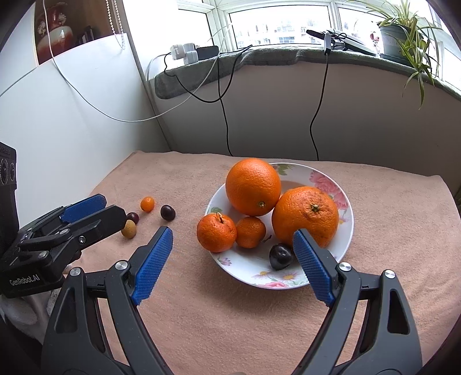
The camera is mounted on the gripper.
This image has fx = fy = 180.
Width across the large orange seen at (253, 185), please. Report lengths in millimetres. Something like 63 millimetres.
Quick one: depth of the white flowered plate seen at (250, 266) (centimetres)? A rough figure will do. Estimated at 17 centimetres.
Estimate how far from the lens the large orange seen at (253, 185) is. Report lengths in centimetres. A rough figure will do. Looks like 18 centimetres.
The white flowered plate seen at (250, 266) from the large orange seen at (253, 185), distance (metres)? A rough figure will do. I get 0.08 metres.
